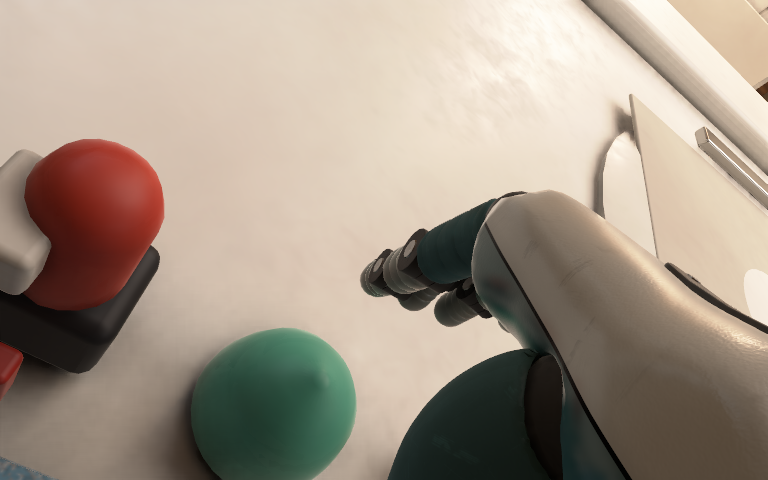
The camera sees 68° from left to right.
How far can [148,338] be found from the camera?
0.938 ft

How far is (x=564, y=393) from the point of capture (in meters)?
0.090

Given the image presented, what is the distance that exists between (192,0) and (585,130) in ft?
1.669

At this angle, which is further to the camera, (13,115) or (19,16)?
(19,16)

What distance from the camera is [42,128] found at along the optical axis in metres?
0.306

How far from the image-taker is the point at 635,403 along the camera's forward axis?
7.7 centimetres

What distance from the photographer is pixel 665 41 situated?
3.355 ft

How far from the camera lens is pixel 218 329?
1.017 feet

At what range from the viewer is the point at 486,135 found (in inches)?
22.86

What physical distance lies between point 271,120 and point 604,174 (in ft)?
1.407

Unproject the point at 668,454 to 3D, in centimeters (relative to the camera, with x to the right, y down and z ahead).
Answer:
(3.5, 2.7, 7.1)

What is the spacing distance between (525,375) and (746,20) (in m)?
3.124

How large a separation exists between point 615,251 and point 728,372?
3.7 centimetres

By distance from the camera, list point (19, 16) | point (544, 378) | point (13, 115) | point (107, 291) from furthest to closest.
point (19, 16) > point (13, 115) > point (107, 291) > point (544, 378)

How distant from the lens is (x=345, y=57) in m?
0.502

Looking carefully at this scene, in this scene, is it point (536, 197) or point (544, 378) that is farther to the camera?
point (536, 197)

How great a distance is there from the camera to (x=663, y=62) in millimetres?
1045

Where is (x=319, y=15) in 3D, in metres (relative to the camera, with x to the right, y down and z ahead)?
(-0.057, -0.199, 0.509)

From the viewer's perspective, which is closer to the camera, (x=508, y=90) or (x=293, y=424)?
(x=293, y=424)

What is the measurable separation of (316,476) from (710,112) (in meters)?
1.105

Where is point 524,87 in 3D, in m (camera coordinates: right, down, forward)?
(0.169, -0.183, 0.690)

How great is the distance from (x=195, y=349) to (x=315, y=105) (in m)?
0.225

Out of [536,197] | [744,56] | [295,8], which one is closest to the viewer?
[536,197]
